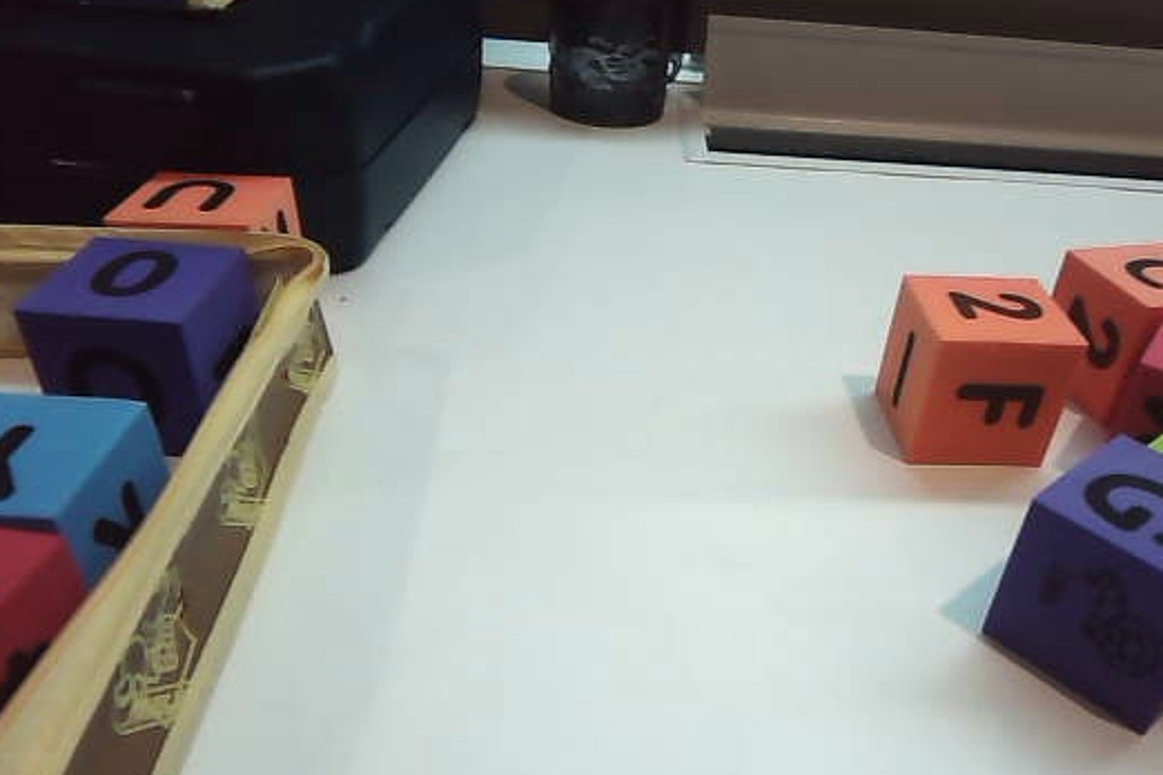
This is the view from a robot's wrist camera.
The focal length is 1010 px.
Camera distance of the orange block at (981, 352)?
The depth is 13.3 inches.
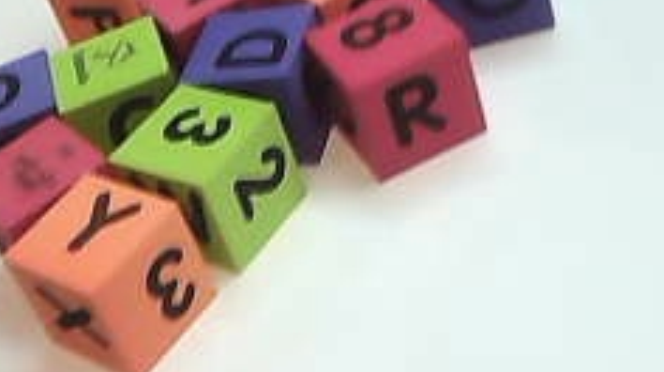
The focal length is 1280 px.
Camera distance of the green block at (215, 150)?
The depth is 19.4 inches.
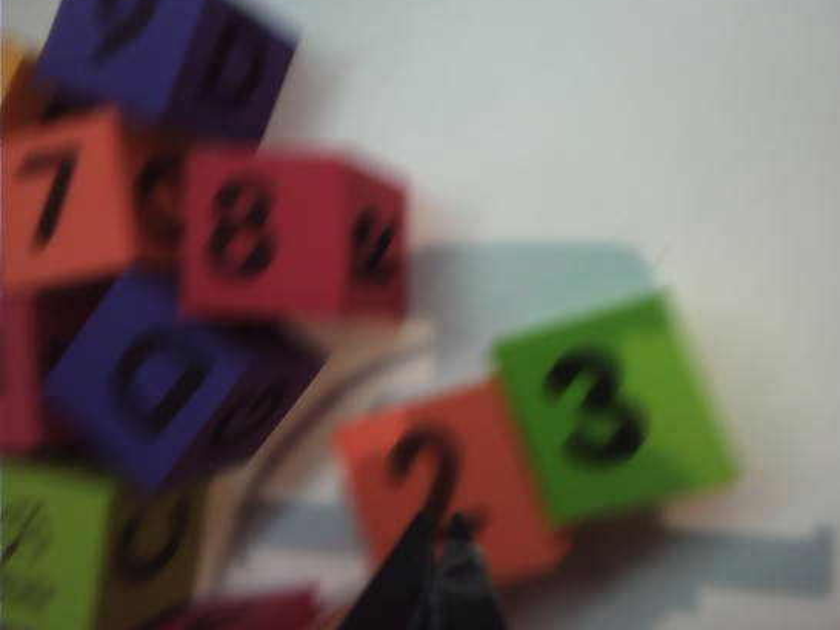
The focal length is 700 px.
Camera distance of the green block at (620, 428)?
The depth is 6.7 inches.
